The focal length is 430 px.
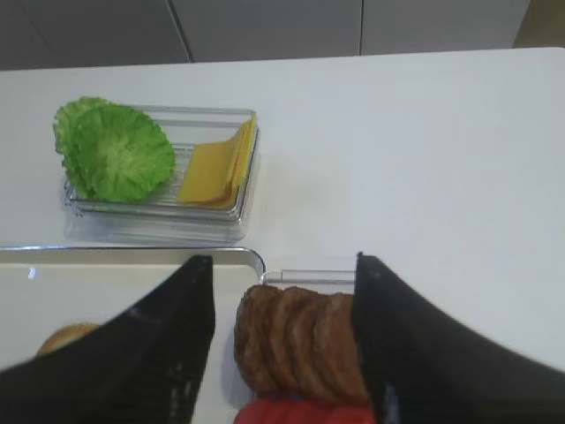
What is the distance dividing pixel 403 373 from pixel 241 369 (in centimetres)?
30.2

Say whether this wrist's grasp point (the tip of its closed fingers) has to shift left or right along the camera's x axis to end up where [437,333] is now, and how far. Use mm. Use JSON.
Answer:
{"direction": "right", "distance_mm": 28}

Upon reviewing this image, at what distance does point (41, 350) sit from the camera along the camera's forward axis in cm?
44.1

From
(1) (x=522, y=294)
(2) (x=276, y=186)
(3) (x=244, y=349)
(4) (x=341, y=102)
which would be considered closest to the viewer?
(3) (x=244, y=349)

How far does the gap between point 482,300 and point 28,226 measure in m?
0.526

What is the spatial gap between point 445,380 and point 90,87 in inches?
27.40

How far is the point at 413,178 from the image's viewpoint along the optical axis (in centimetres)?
50.8

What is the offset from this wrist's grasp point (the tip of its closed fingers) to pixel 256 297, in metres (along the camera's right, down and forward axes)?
(-0.025, 0.061, 0.256)

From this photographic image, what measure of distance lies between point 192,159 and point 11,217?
0.799 ft

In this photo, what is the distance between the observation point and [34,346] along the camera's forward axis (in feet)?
1.503

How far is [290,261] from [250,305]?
109mm

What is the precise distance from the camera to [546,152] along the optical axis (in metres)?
0.506

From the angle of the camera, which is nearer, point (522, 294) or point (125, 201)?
point (522, 294)

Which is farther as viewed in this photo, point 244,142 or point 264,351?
point 244,142

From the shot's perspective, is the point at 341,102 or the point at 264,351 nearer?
the point at 264,351

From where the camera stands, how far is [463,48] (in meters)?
1.058

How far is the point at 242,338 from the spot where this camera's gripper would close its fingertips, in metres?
0.255

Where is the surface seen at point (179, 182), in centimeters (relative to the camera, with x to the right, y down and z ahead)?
(-12.8, -2.0, 52.3)

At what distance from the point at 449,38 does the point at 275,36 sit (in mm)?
415

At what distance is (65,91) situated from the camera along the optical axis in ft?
2.140

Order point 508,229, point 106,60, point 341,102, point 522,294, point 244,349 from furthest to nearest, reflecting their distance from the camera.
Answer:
point 106,60
point 341,102
point 508,229
point 522,294
point 244,349

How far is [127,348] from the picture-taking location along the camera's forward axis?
0.070 m

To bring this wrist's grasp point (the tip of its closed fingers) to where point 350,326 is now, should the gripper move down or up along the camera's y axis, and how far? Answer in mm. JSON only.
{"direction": "down", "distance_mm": 87}

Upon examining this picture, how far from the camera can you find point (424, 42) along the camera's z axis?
3.386 feet

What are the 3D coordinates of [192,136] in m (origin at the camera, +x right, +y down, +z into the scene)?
(-0.123, -0.082, 0.568)

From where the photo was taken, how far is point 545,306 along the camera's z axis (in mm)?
420

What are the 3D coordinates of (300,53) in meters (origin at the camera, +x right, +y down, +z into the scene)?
(0.037, -0.344, 1.024)
